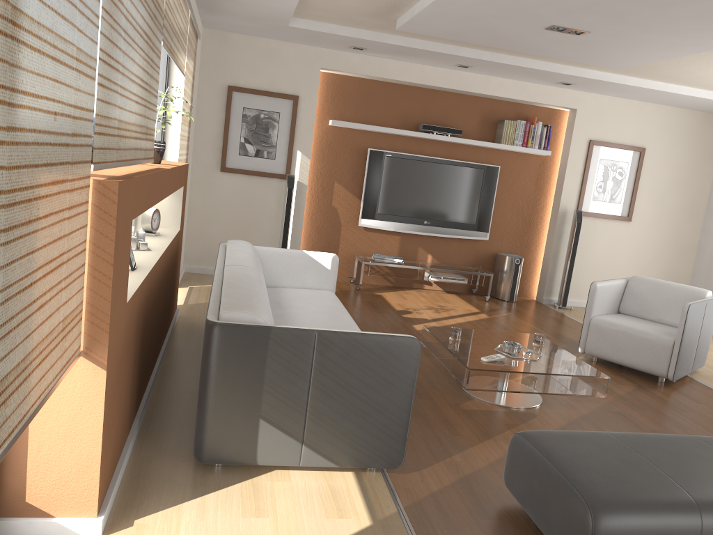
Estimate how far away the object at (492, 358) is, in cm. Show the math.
Endpoints: (480, 359), (505, 357)
Real span ≈ 15.1 cm
Span in pixels = √((505 - 480)² + (359 - 357)²) = 25 px
Focal length ≈ 620 px
Distance from the camera = focal length · real span / span in pixels = 620 · 15.1 / 25 = 374.5 cm
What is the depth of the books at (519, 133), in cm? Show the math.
Endpoints: (522, 120), (517, 146)
Real span ≈ 31.0 cm
Span in pixels = √((522 - 517)² + (146 - 120)²) = 26 px
Distance from the camera = focal length · real span / span in pixels = 620 · 31.0 / 26 = 739.2 cm
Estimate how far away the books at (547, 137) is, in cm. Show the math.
Endpoints: (549, 125), (546, 150)
Real span ≈ 29.7 cm
Span in pixels = √((549 - 546)² + (150 - 125)²) = 25 px
Distance from the camera = focal length · real span / span in pixels = 620 · 29.7 / 25 = 736.6 cm
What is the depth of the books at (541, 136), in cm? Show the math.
Endpoints: (544, 125), (539, 149)
Real span ≈ 28.2 cm
Span in pixels = √((544 - 539)² + (149 - 125)²) = 25 px
Distance from the camera = focal length · real span / span in pixels = 620 · 28.2 / 25 = 699.4 cm
